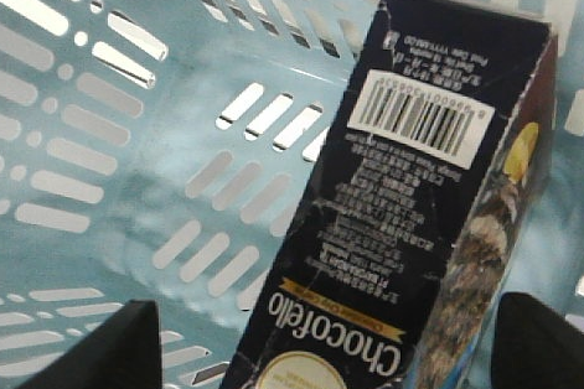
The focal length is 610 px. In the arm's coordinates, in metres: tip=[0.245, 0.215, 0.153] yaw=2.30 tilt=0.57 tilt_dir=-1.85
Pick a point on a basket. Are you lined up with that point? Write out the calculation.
Basket: pixel (140, 69)
Spot straight below the gripper: (341, 333)
Gap right in the picture ≈ -0.152 m
Gap up in the picture ≈ 0.113 m
Picture right, in the arm's axes = (cos(yaw), sin(yaw)) = (cos(2.30), sin(2.30)) = (-0.666, 0.746)
Picture up, in the arm's axes = (-sin(yaw), cos(yaw)) = (-0.746, -0.666)
Move = gap right · picture right + gap up · picture up = -0.152 · (-0.666, 0.746) + 0.113 · (-0.746, -0.666) = (0.017, -0.189) m
New position = tip + move = (0.245, 0.215) + (0.017, -0.189) = (0.262, 0.026) m
Distance to move = √(0.017² + (-0.189)²) = 0.190 m
Lined up (within 0.02 m)? 0.190 ≥ 0.02, so no
